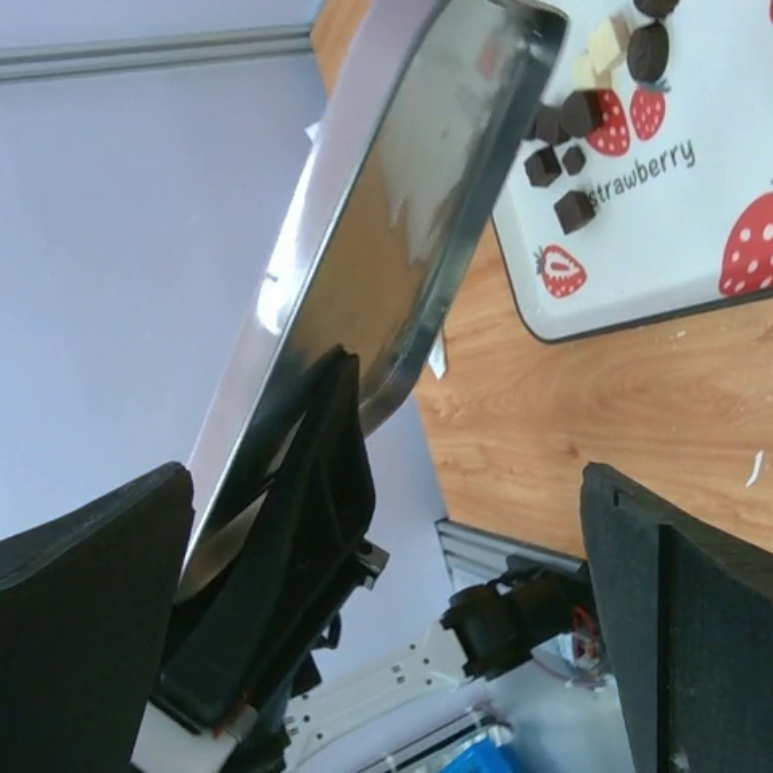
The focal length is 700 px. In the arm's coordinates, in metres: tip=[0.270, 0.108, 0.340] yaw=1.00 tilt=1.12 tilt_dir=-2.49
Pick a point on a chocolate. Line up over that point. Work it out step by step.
Chocolate: pixel (644, 60)
Going straight down, the gripper lands: right of the image
Offset right in the image ~ -0.259 m
Offset up in the image ~ 0.037 m
Image right, in the arm's axes = (cos(yaw), sin(yaw)) = (cos(1.00), sin(1.00)) = (0.540, 0.841)
Image up, in the arm's axes = (-sin(yaw), cos(yaw)) = (-0.841, 0.540)
Move = offset right * image right + offset up * image up = -0.259 * (0.540, 0.841) + 0.037 * (-0.841, 0.540) = (-0.171, -0.198) m
New position = tip + move = (0.270, 0.108) + (-0.171, -0.198) = (0.099, -0.090) m
Distance to move = sqrt((-0.171)**2 + (-0.198)**2) = 0.262 m
Already lined up (within 0.02 m)? 0.262 >= 0.02, so no
